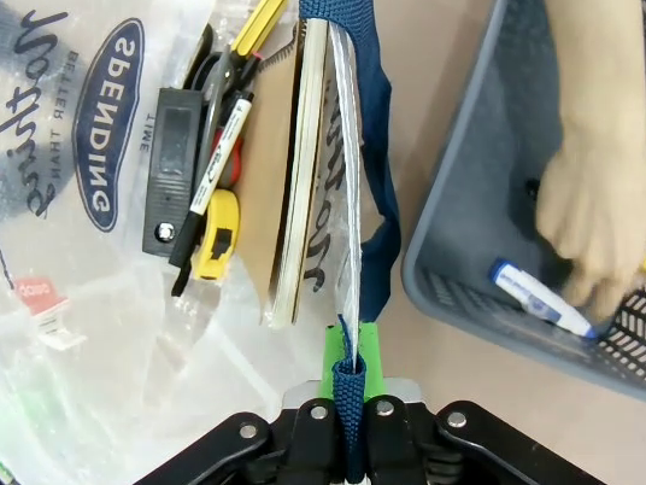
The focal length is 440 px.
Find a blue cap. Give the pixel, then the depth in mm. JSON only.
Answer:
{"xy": [499, 269], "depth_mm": 316}

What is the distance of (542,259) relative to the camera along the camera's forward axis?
32.7 centimetres

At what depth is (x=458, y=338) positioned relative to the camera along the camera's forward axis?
34.0cm

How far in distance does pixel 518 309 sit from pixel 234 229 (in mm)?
224

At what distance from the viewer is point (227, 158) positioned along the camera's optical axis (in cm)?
30.0

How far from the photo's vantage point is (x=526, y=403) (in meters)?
0.34

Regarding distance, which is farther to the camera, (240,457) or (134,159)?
(134,159)

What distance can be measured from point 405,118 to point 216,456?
298mm

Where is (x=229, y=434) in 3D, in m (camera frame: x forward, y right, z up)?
(0.091, -0.021, -0.044)

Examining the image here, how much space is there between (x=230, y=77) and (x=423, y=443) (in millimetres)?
296

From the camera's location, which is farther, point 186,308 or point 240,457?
point 186,308

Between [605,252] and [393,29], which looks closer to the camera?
[605,252]

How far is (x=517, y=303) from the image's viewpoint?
1.059ft

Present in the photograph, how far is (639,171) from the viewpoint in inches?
8.11

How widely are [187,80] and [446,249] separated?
24.1 centimetres

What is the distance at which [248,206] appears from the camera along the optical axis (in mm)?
290

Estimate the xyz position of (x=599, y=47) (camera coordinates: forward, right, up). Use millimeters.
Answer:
(187, 152, 105)

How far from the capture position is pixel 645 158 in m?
0.20
